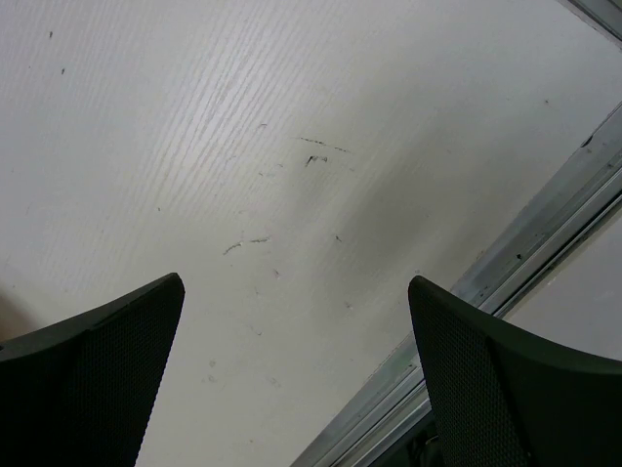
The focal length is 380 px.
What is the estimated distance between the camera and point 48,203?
0.918ft

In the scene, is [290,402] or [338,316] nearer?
[338,316]

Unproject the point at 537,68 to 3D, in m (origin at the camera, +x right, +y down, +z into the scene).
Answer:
(0.126, -0.092, 0.212)

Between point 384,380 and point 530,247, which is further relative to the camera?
point 384,380

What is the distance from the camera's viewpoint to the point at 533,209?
235 millimetres

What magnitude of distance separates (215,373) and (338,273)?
135 millimetres

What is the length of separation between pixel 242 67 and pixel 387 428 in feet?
0.930

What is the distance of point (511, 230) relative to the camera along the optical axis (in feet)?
0.789

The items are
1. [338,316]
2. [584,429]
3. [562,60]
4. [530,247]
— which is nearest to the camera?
[584,429]

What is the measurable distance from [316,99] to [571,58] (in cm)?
14.2

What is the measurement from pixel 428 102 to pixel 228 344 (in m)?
0.222

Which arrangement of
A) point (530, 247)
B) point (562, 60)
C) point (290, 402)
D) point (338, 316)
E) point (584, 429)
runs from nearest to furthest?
point (584, 429), point (562, 60), point (530, 247), point (338, 316), point (290, 402)

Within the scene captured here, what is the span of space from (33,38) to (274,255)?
0.685ft

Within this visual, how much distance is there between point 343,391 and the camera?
29.4 cm

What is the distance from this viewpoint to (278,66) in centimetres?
23.0

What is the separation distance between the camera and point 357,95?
0.229 metres

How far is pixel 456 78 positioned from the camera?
0.718ft

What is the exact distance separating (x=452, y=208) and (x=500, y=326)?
0.517 ft

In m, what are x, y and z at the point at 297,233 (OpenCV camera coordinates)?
(-0.009, 0.000, 0.260)

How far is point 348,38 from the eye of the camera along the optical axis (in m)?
0.220

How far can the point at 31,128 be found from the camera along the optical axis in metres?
0.264

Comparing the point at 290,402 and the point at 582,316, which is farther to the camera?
the point at 290,402

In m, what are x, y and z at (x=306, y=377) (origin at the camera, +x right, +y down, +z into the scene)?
(-0.004, 0.112, 0.295)
